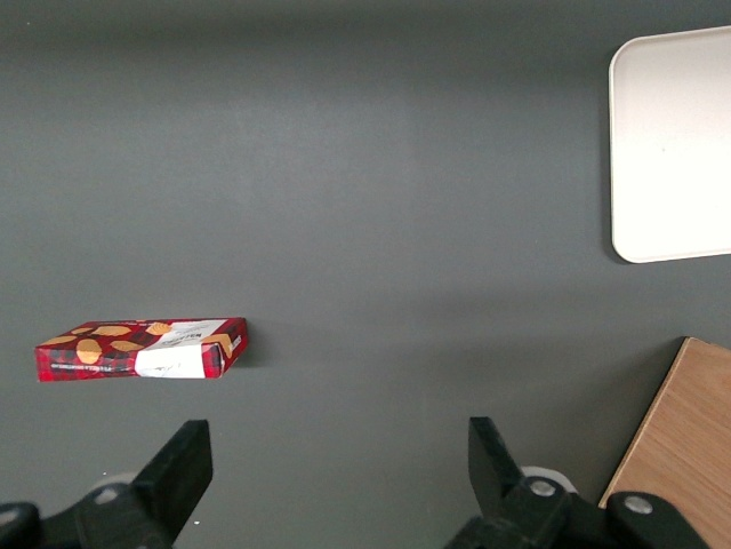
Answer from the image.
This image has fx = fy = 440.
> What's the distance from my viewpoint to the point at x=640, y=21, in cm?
51.7 cm
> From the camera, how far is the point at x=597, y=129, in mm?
535 mm
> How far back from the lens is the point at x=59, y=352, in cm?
45.9 cm
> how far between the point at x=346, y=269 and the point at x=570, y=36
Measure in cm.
38.4 cm
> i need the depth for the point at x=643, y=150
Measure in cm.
53.8 cm
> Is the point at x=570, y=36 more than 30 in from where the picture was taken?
No
